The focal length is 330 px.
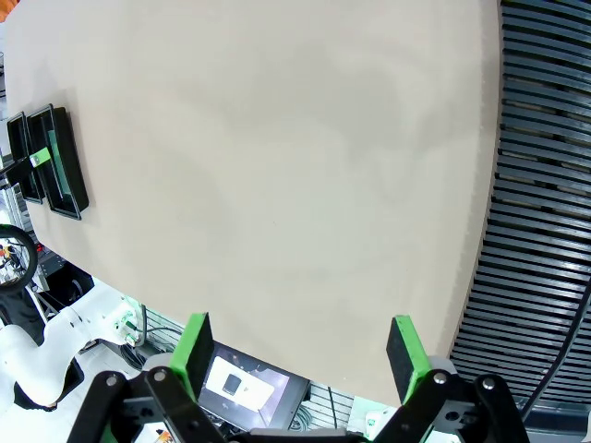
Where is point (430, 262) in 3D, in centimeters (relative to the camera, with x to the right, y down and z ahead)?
(10.9, 2.6, 25.1)

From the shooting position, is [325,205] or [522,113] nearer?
[522,113]

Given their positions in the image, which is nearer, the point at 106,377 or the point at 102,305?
the point at 106,377

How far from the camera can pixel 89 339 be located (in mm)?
708

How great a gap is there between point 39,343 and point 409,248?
81.81 inches

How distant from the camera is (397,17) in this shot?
18.6cm

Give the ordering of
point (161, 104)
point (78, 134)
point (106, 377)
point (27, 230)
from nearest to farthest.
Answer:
point (106, 377)
point (161, 104)
point (78, 134)
point (27, 230)

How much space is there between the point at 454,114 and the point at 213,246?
27.2cm

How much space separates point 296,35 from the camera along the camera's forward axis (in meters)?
0.223

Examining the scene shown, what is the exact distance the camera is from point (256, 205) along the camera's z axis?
1.007 feet

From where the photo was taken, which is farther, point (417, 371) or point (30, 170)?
point (30, 170)

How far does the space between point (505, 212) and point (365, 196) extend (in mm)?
108

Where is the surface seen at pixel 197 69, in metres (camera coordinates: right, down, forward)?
(-0.091, -0.150, 0.275)

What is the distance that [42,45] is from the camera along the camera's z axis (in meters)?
0.381

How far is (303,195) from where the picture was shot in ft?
0.919

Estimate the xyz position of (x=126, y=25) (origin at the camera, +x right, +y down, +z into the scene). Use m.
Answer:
(-0.190, -0.231, 0.288)

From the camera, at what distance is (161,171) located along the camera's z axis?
1.146ft

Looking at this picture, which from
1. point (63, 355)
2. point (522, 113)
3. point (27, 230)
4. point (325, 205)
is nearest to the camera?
point (522, 113)

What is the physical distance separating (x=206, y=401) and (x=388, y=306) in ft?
1.651

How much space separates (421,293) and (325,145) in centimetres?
14.7

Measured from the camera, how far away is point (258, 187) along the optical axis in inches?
11.72

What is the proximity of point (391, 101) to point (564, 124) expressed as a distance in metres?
0.122

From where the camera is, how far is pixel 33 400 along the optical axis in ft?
1.637
